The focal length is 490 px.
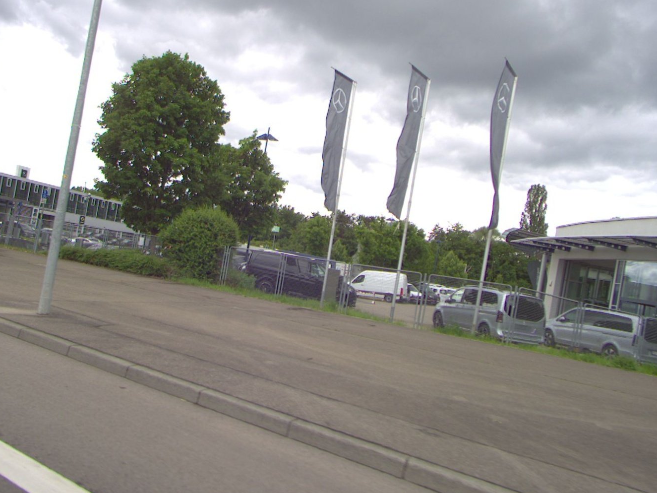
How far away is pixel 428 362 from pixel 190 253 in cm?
1243

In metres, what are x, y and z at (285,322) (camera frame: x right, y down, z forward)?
(-0.99, 1.65, 10.98)

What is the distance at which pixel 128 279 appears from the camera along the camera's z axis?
15717 millimetres

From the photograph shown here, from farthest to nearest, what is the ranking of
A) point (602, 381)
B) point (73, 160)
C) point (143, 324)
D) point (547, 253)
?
point (547, 253) → point (602, 381) → point (143, 324) → point (73, 160)

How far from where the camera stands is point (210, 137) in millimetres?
21868

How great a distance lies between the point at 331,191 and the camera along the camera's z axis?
55.6 feet

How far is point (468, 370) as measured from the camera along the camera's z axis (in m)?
8.39

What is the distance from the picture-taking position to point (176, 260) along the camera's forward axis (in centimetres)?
1917

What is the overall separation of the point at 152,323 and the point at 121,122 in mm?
14978

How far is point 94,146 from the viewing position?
21.9 m

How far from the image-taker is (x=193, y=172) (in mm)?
20848

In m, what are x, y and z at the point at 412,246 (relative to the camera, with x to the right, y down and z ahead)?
(9.89, 0.02, 59.91)

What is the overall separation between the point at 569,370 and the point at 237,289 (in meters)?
11.1

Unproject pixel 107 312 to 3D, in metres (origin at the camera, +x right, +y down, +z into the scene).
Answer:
(-3.82, 1.10, 8.09)

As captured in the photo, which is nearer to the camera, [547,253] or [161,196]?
[161,196]

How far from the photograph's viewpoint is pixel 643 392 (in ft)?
30.6

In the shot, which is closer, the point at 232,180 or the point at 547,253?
the point at 232,180

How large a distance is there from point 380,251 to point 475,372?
4541 centimetres

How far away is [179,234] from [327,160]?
6817 mm

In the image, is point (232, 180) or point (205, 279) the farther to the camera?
point (232, 180)

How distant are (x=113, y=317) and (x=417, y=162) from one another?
11.3 meters

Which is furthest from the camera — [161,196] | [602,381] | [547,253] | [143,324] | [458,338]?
[547,253]

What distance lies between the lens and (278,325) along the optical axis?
33.4 feet
